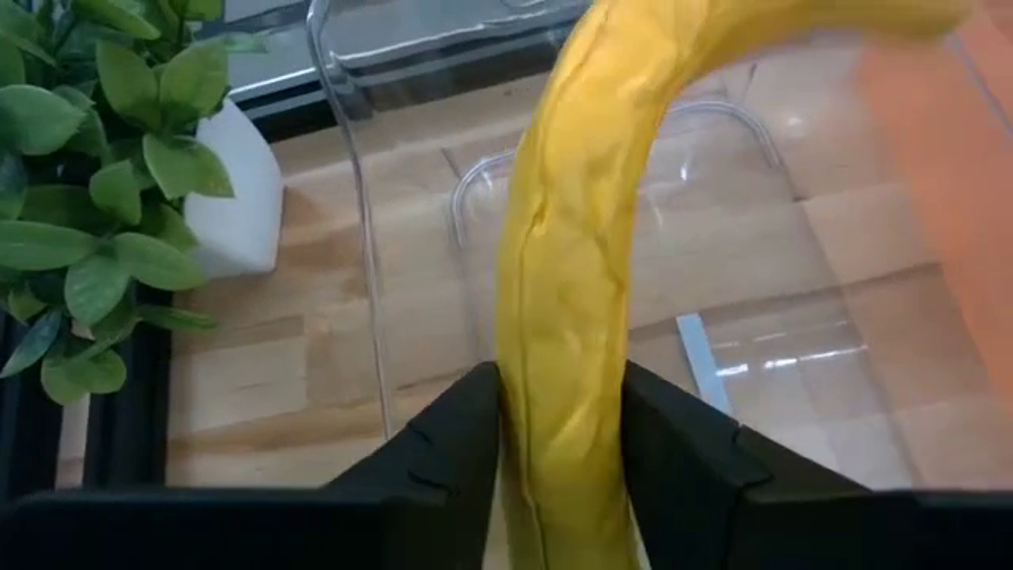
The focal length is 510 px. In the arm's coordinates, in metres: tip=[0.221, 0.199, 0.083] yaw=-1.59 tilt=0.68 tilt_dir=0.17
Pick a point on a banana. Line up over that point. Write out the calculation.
Banana: pixel (573, 301)
Where the gripper would land: (558, 379)
Gap right in the image ≈ 0.005 m
Gap up in the image ≈ 0.010 m
Image right, in the arm's axes = (cos(yaw), sin(yaw)) = (cos(-1.59), sin(-1.59)) = (-0.019, -1.000)
Image up, in the arm's axes = (-sin(yaw), cos(yaw)) = (1.000, -0.019)
Move = gap right × image right + gap up × image up = 0.005 × (-0.019, -1.000) + 0.010 × (1.000, -0.019) = (0.010, -0.005) m
Target = tip + move = (0.221, 0.199) + (0.010, -0.005) = (0.231, 0.194) m
Length of the move = √(0.010² + (-0.005)²) = 0.011 m
Lined up already (within 0.02 m)? 0.011 < 0.02, so yes
